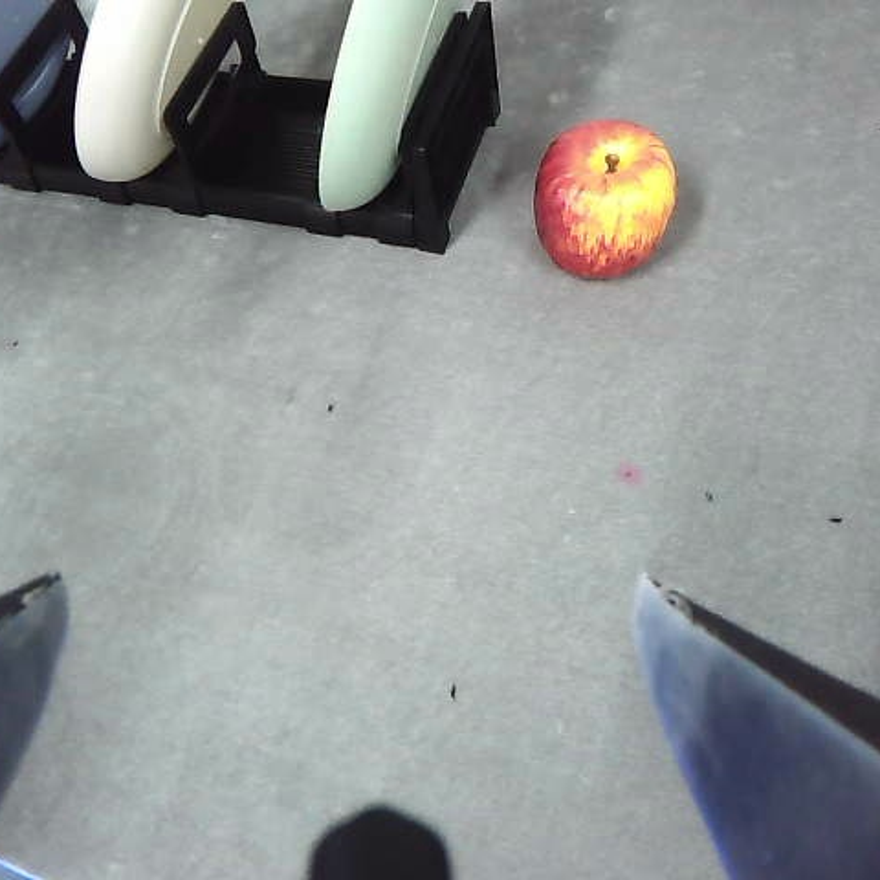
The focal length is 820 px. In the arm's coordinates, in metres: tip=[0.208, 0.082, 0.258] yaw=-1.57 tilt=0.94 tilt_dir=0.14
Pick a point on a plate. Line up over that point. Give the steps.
Plate: pixel (134, 81)
Where the gripper would land: (475, 816)
Offset right in the picture ≈ -0.143 m
Offset up in the picture ≈ 0.326 m
Picture right, in the arm's axes = (cos(yaw), sin(yaw)) = (cos(-1.57), sin(-1.57)) = (0.001, -1.000)
Picture up, in the arm's axes = (-sin(yaw), cos(yaw)) = (1.000, 0.001)
Move = offset right × picture right + offset up × picture up = -0.143 × (0.001, -1.000) + 0.326 × (1.000, 0.001) = (0.326, 0.143) m
Target = tip + move = (0.208, 0.082) + (0.326, 0.143) = (0.534, 0.225) m
Length of the move = √(0.326² + 0.143²) = 0.356 m
Lined up before the move (within 0.02 m)? 0.356 ≥ 0.02, so no
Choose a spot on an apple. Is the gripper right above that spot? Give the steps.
Apple: pixel (607, 200)
Where the gripper would land: (475, 816)
Offset right in the picture ≈ 0.085 m
Offset up in the picture ≈ 0.261 m
Picture right, in the arm's axes = (cos(yaw), sin(yaw)) = (cos(-1.57), sin(-1.57)) = (0.001, -1.000)
Picture up, in the arm's axes = (-sin(yaw), cos(yaw)) = (1.000, 0.001)
Move = offset right × picture right + offset up × picture up = 0.085 × (0.001, -1.000) + 0.261 × (1.000, 0.001) = (0.261, -0.085) m
Target = tip + move = (0.208, 0.082) + (0.261, -0.085) = (0.469, -0.003) m
Length of the move = √(0.261² + (-0.085)²) = 0.274 m
Lined up (within 0.02 m)? 0.274 ≥ 0.02, so no
